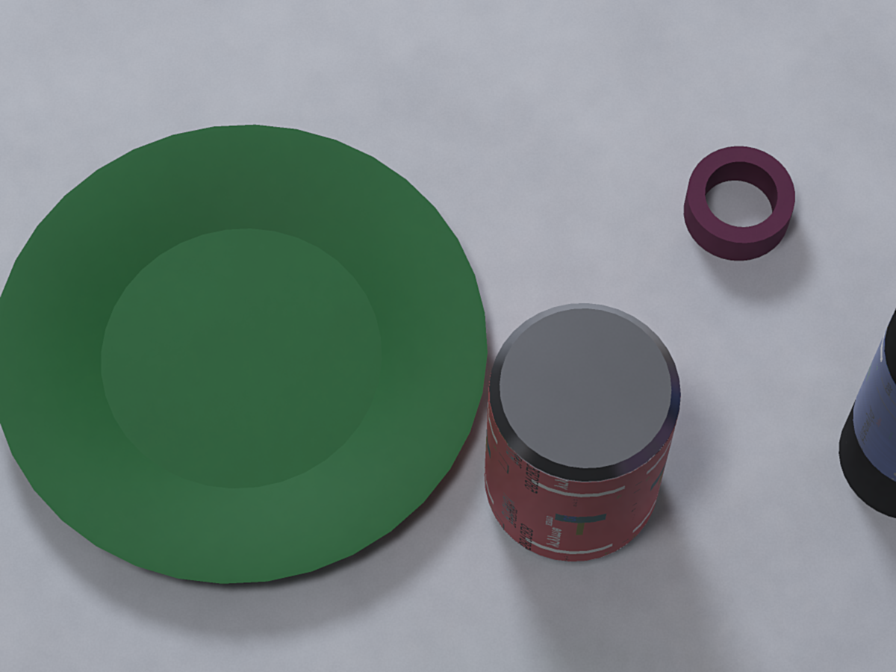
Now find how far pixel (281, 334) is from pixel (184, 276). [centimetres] 5.1
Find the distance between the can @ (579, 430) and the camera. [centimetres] 91.4
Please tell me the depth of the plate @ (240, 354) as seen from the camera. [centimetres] 104.0
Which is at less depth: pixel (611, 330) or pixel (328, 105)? pixel (611, 330)
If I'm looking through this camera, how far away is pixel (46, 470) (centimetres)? 100.8
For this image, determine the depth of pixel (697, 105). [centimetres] 109.3
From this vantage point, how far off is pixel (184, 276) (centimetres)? 105.5
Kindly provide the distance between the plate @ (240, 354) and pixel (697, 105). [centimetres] 23.9
